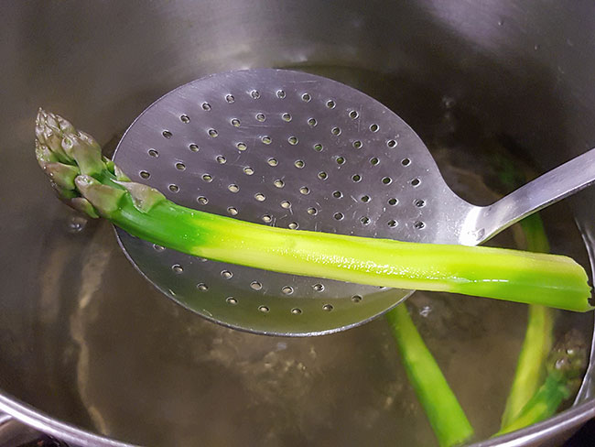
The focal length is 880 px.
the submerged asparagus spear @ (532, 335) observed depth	0.395 metres
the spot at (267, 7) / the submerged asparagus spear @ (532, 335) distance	0.206 metres
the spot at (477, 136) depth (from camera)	0.446 metres
